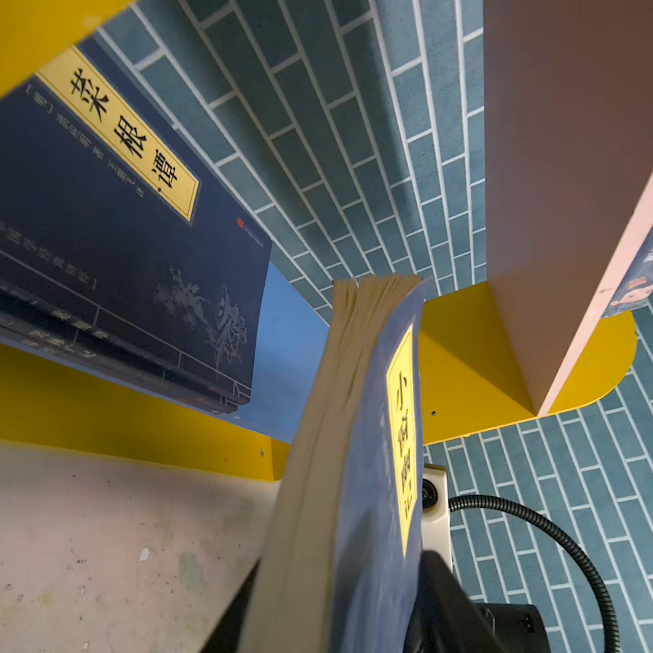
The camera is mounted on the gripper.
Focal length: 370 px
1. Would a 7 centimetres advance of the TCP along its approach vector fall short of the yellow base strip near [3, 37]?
no
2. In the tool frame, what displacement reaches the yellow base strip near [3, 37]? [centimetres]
left by 6.6, up by 10.8 and forward by 3.1
